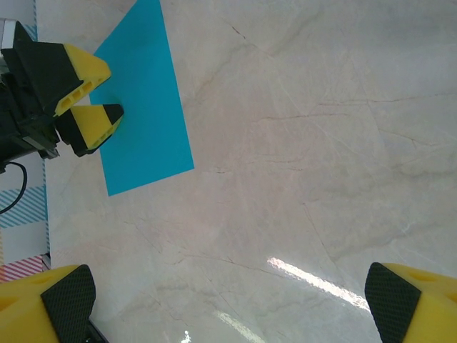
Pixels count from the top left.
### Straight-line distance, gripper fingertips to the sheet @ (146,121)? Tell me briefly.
From the end effector fingertips to the sheet @ (146,121) it is 25.7 cm.

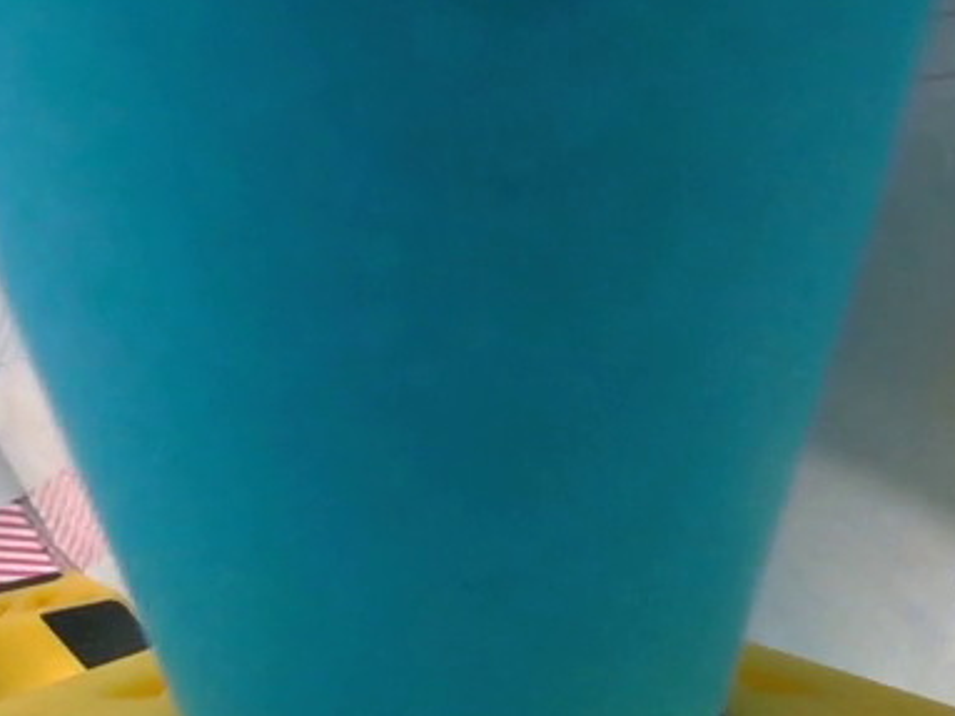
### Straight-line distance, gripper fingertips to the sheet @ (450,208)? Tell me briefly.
From the end effector fingertips to the sheet @ (450,208) it is 6.5 cm.

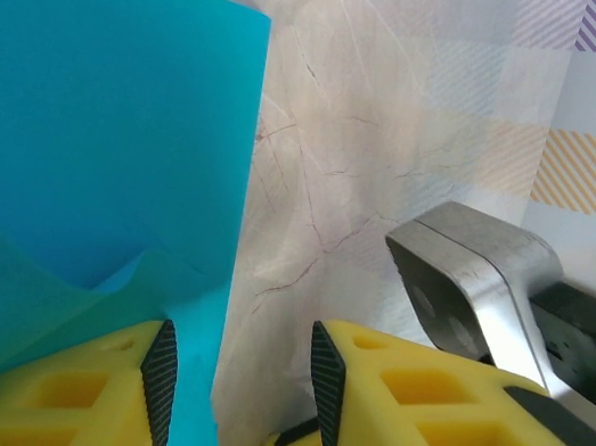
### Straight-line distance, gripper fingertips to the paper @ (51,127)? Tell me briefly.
From the end effector fingertips to the paper @ (51,127) it is 5.8 cm.

